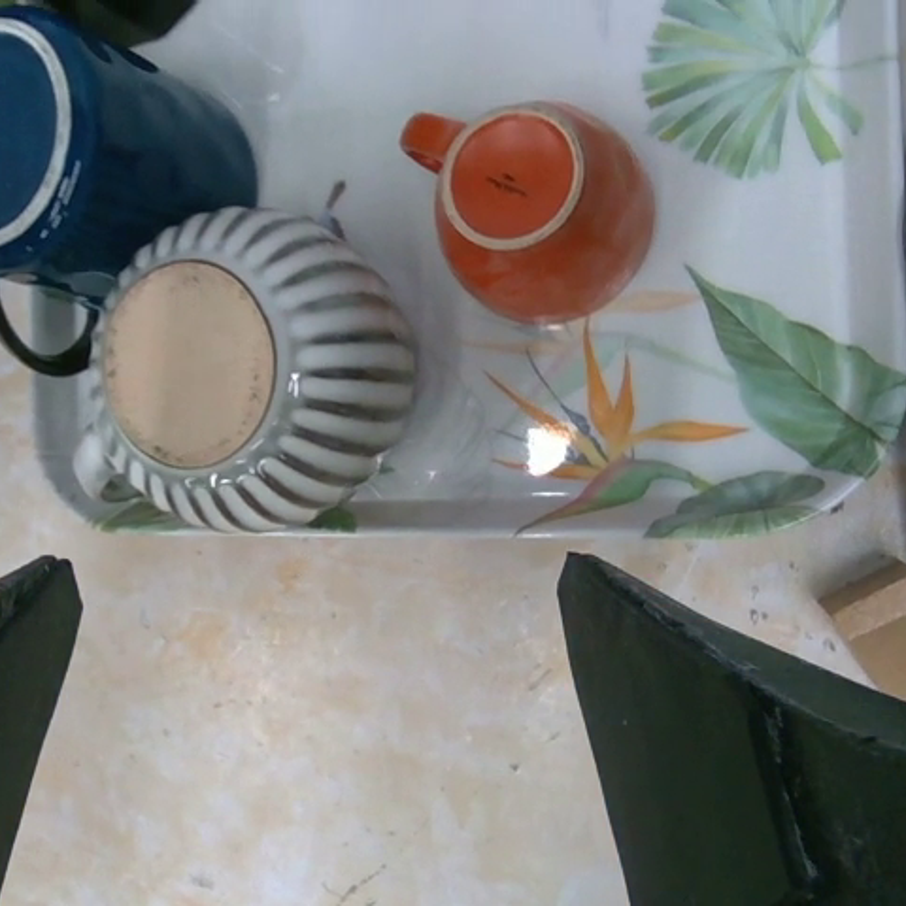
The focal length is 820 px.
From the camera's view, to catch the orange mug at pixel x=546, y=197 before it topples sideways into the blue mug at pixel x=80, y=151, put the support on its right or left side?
left

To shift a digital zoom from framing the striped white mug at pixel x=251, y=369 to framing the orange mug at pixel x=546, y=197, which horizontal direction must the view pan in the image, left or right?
right

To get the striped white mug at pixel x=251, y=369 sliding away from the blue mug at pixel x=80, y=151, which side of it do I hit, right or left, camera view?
left

